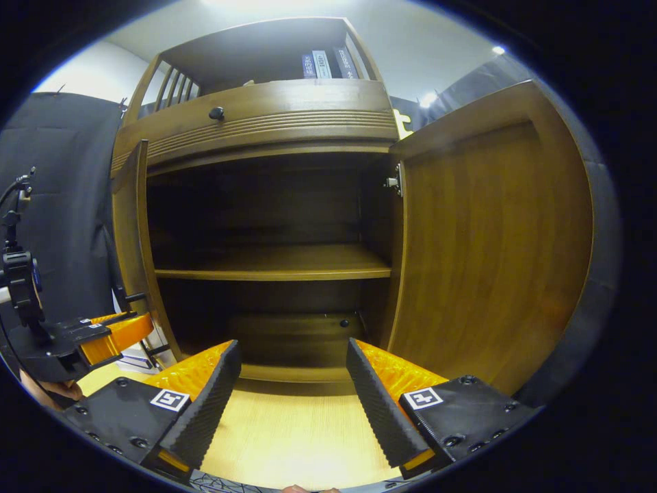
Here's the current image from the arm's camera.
What's the depth to the brown wooden shoe cabinet located at <264, 116> in cm? Answer: roughly 27.9 centimetres
Depth to the spot at pixel <200, 132>, please. (Unit: cm) Answer: roughly 27.4 centimetres
camera to the small drawer knob located at <216, 114> distance pls
(Unit: cm) Answer: roughly 25.7 centimetres
Is the gap between the camera and the spot at pixel <245, 178> smaller than 100 centimetres? Answer yes or no. Answer: yes
Estimate depth: the spot at pixel <293, 95>. (Unit: cm) Answer: roughly 27.4 centimetres
From the camera's viewpoint, is the spot at pixel <460, 201> closer in than the spot at pixel <217, 208>? Answer yes or no. Answer: yes
Say the depth of the spot at pixel <154, 207>. (Unit: cm) Answer: roughly 42.7 centimetres
